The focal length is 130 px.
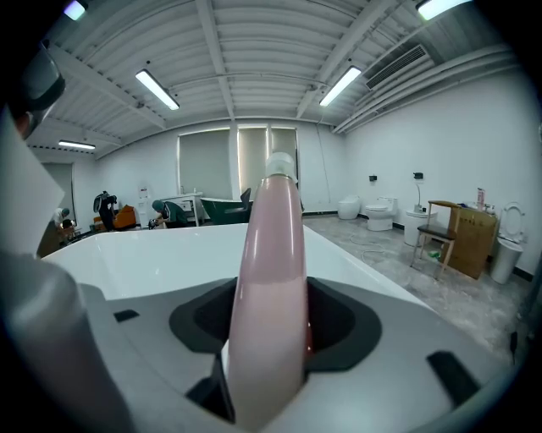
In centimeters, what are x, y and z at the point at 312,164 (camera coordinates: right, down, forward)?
(114.0, -157.2, 356.5)

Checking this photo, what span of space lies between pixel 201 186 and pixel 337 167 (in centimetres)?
407.8

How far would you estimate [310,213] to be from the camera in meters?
3.84

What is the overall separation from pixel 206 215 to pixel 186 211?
0.66 m

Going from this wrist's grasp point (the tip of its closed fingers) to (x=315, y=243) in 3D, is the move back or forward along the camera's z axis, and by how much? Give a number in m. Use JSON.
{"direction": "forward", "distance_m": 0.362}

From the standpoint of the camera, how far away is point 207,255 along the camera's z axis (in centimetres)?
53.9

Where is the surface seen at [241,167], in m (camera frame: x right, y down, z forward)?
(-0.913, -1.386, 3.395)

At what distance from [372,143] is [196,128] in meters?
4.74

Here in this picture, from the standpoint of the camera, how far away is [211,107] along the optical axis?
2.42 meters

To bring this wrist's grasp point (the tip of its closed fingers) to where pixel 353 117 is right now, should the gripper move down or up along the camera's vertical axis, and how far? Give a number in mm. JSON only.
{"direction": "up", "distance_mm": 2449}

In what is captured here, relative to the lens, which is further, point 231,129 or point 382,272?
point 231,129

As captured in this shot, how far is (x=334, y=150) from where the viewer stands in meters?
3.48

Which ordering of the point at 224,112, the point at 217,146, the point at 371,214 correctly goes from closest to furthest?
1. the point at 371,214
2. the point at 224,112
3. the point at 217,146

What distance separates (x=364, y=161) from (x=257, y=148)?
9.666 feet

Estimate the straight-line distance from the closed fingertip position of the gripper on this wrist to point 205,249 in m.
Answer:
0.56

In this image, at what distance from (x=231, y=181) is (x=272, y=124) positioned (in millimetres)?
1992

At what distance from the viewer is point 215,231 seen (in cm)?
62.6

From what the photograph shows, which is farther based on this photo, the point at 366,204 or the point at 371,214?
the point at 366,204

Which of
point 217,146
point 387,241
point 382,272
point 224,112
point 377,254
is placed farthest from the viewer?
point 217,146

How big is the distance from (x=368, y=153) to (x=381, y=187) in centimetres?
95.2

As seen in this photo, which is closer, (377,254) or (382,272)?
(382,272)

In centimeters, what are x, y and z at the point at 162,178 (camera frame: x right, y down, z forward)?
(-333.0, -114.5, 300.5)

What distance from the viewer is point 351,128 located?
9.678 feet

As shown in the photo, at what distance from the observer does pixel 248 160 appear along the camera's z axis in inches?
132.96

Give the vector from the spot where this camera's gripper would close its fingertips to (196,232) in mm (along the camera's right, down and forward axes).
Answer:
(-398, 29, 501)

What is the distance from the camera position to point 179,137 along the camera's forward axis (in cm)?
292.4

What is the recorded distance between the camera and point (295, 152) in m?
3.54
